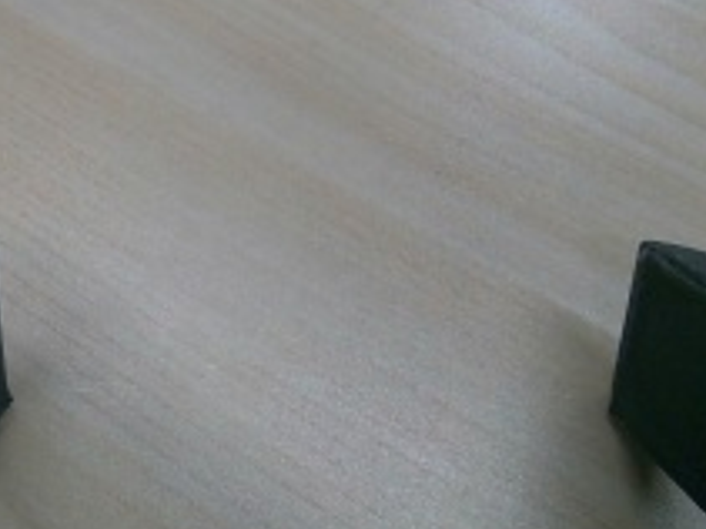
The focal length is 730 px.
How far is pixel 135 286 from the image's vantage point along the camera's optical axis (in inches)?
4.22

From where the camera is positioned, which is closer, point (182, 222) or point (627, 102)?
point (182, 222)

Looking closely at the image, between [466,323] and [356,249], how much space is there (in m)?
0.020

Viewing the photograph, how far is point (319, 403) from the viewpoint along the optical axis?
0.104 m

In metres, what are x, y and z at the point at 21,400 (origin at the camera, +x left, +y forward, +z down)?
(0.047, 0.098, 0.019)

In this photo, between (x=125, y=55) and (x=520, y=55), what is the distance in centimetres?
7.1

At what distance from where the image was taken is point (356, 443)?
0.336 ft

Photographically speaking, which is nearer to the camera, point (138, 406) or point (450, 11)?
point (138, 406)

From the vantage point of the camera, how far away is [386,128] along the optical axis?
125 millimetres

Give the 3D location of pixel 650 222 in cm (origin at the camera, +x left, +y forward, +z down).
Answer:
(-4.6, 12.4, -0.7)

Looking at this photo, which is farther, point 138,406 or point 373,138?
point 373,138

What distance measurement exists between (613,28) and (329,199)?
2.57 inches

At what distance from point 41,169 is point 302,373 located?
0.177 ft

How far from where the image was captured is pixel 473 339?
111 mm

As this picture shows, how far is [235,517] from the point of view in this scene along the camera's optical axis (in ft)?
0.316

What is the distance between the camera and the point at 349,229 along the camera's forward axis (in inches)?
4.56

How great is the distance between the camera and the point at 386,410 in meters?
0.105

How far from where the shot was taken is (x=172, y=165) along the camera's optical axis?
11.6cm

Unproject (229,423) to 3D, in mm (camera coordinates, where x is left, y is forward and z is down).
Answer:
(17, 101, 22)

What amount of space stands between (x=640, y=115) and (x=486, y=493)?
7.1 cm

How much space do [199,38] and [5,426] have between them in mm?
74
